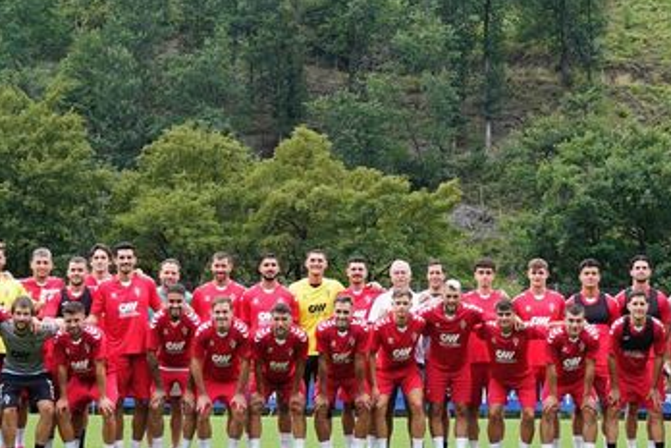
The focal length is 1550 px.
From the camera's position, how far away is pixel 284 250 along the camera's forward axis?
5642 centimetres

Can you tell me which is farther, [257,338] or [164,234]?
[164,234]

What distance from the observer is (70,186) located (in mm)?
59689

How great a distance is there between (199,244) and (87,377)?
1483 inches

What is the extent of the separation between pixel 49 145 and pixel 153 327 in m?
43.1

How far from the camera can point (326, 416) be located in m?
18.3

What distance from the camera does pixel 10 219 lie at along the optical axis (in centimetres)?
5806

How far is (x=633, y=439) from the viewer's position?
19.3 metres

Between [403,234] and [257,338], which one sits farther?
[403,234]

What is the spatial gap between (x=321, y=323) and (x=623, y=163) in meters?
39.9

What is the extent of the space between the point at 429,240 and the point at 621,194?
24.0ft

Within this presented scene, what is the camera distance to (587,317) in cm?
1889

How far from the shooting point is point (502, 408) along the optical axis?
18393 mm

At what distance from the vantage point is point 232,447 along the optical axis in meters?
18.5

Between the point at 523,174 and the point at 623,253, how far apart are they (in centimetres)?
1158

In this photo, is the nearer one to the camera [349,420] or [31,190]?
[349,420]

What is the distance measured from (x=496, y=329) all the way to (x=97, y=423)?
12.3 metres

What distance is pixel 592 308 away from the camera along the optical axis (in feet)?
62.2

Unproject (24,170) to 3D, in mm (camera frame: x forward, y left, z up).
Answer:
(58779, 11804, 2016)

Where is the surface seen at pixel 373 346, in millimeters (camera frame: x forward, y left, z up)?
(18413, -447, -1449)

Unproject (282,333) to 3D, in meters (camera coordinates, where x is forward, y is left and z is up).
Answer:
(18.09, 0.62, -1.27)
